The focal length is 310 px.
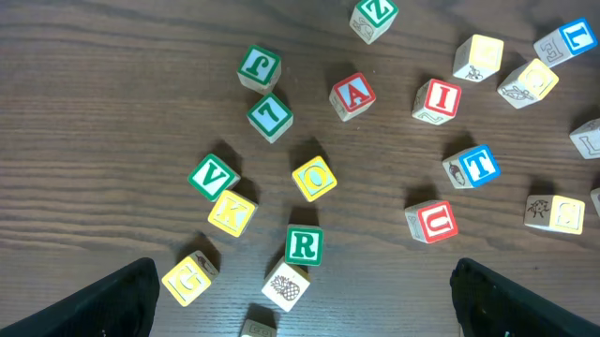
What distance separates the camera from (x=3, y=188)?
0.274 m

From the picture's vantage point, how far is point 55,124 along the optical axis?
28.2cm

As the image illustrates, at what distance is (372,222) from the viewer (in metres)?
0.288

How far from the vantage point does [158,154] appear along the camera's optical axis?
284 millimetres

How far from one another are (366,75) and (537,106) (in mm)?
179

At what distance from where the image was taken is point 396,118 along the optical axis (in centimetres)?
29.8

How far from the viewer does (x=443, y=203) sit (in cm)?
26.2

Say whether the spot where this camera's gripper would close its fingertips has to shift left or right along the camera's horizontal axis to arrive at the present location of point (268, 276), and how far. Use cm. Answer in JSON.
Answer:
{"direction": "left", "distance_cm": 2.8}

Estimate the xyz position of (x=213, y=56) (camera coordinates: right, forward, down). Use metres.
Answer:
(-0.087, 0.296, -0.109)

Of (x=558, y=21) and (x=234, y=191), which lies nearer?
(x=234, y=191)

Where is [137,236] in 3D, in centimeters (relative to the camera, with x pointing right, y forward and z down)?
(-15.0, 27.6, 6.2)

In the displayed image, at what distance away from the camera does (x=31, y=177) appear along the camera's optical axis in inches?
10.88

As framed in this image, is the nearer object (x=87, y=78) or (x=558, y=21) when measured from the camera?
(x=87, y=78)

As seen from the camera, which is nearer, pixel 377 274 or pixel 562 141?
pixel 377 274

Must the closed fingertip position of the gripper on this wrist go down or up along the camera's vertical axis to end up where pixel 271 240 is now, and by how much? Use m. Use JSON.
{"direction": "down", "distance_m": 0.032}

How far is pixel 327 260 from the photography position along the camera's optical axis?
0.282 meters

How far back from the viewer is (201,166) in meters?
0.256

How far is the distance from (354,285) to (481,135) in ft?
0.634

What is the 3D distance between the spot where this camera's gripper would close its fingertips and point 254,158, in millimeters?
202

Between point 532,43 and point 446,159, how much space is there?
0.160m

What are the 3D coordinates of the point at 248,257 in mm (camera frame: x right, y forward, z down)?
(-49, 279, 82)

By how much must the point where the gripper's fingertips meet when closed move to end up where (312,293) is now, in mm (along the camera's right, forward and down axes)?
(10, 184, 81)

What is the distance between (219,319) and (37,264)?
0.170m

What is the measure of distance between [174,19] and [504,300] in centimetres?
33.7

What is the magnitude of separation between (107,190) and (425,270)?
0.305 meters
